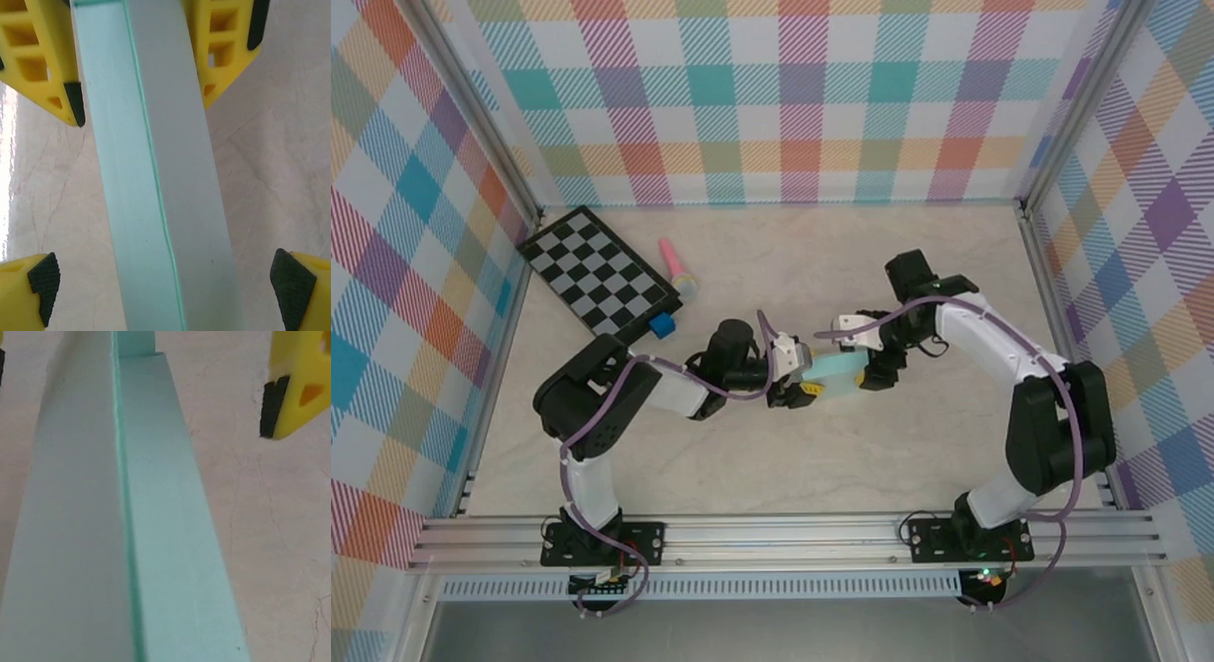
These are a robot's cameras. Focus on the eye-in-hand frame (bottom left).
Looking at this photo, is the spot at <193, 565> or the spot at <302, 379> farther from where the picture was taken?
the spot at <302, 379>

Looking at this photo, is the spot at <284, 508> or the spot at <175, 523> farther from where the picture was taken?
the spot at <284, 508>

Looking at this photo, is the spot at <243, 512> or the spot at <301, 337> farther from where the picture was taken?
the spot at <243, 512>

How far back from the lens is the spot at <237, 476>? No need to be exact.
26 cm

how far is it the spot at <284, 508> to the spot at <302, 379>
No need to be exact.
15 cm

